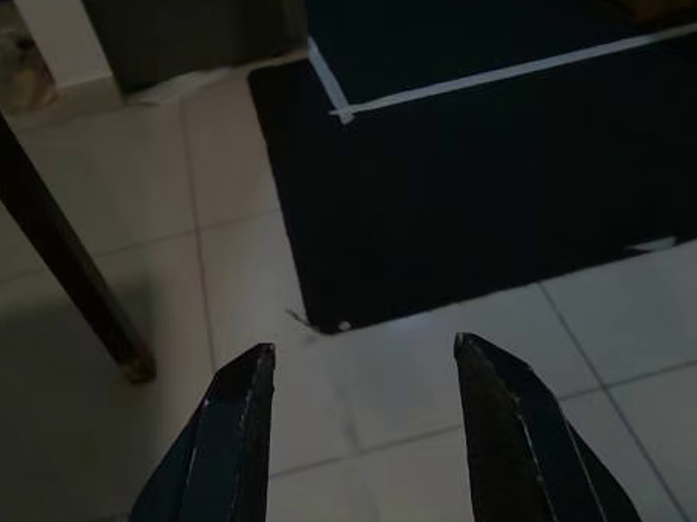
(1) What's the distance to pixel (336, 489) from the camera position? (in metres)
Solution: approximately 0.85 metres
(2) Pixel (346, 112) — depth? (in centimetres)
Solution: approximately 142 centimetres
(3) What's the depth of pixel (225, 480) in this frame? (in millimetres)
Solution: approximately 74 millimetres
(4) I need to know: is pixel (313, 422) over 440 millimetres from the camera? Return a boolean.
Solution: true
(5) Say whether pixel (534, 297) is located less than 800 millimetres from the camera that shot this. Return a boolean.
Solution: false
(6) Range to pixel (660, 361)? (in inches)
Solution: approximately 36 inches
